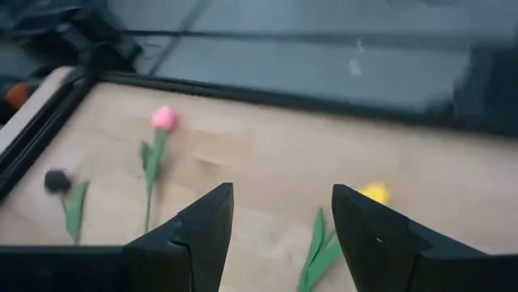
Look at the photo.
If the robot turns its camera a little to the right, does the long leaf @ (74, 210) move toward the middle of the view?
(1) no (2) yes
1
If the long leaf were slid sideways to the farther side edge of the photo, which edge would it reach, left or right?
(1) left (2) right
2
